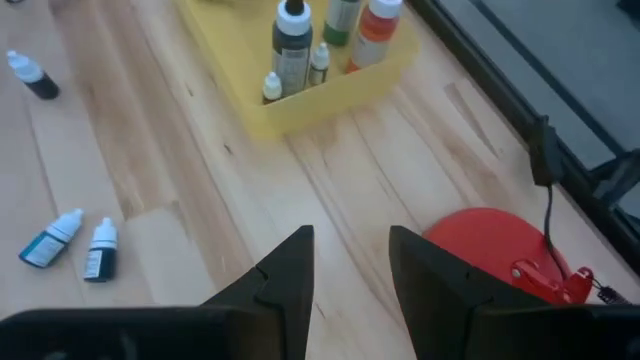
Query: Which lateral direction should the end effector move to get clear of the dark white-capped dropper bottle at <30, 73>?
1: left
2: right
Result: 2
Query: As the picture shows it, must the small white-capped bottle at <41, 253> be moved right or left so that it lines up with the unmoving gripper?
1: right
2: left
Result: 1
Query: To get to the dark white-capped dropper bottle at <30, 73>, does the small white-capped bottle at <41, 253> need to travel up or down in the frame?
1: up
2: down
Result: 1
